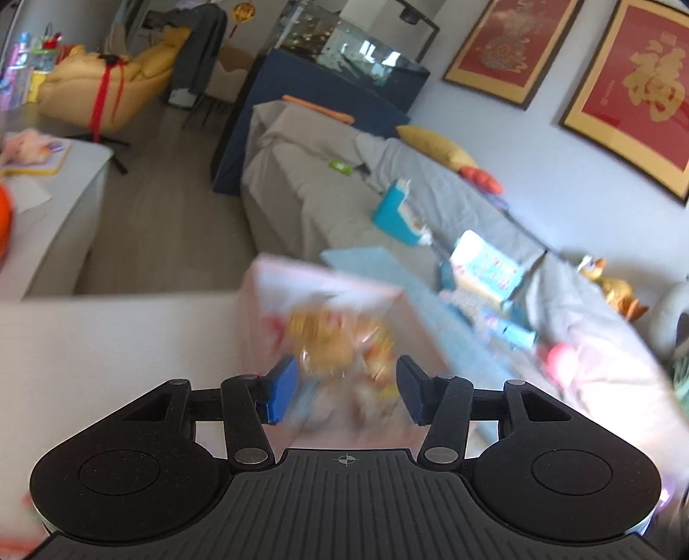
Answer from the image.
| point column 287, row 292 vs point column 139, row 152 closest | point column 287, row 292 |
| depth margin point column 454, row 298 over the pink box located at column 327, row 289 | 43 cm |
